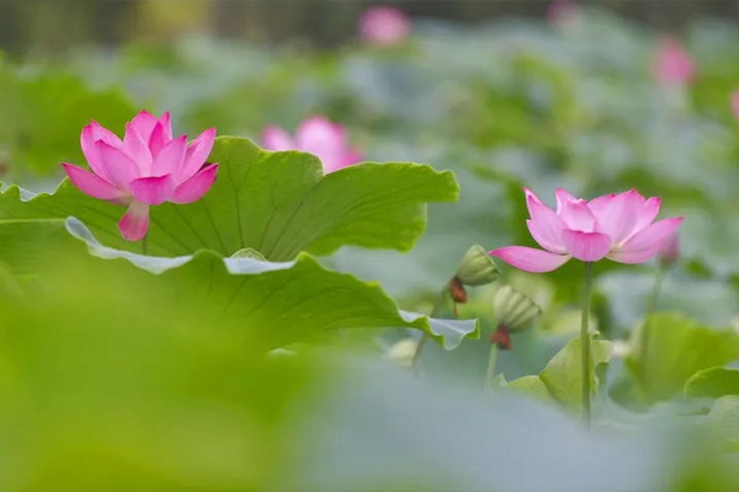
[INFO] physical length of the pink lotus flower at pixel (x=591, y=230) (meters): 0.21
[INFO] measured depth of the pink petal at pixel (x=530, y=258) (meters): 2.59
[INFO] the green stem at pixel (x=585, y=343) width, estimated (meters): 0.01
